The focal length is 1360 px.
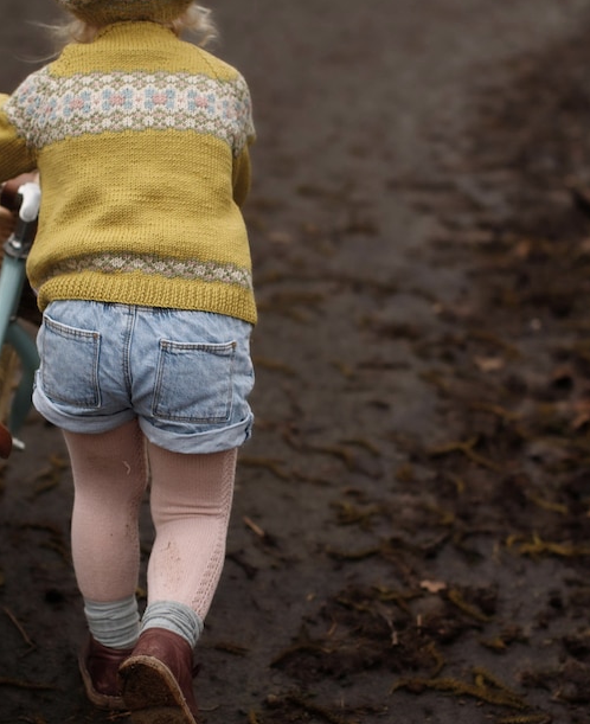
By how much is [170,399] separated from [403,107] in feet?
17.9

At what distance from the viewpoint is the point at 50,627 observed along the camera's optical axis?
11.2ft

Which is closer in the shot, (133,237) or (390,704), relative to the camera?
(133,237)

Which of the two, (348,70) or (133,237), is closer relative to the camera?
(133,237)

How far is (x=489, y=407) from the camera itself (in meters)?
4.71

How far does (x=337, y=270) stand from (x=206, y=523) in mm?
2980

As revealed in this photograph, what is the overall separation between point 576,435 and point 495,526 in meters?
0.67

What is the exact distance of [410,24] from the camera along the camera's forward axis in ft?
31.0

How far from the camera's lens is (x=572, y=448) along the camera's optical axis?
14.7 ft

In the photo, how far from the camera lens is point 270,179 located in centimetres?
662

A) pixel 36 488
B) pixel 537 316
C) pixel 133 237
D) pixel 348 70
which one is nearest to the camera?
pixel 133 237

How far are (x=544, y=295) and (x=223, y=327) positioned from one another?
3102 mm

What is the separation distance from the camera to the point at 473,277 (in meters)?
5.74

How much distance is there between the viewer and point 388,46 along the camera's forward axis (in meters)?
8.94

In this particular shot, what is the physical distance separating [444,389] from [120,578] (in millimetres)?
2135

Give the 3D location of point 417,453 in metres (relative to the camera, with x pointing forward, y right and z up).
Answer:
(4.41, 0.39, -0.29)

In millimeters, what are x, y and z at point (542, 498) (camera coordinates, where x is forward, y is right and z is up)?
(4194, 752, -414)

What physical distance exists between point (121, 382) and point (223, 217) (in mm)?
394

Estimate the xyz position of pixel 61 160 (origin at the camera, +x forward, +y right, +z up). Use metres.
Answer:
(2.69, -0.47, 0.40)

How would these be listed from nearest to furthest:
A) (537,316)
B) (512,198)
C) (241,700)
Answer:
(241,700) → (537,316) → (512,198)

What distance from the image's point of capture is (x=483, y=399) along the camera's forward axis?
477 cm

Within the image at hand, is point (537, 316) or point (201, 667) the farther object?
point (537, 316)

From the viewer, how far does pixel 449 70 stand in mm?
8534
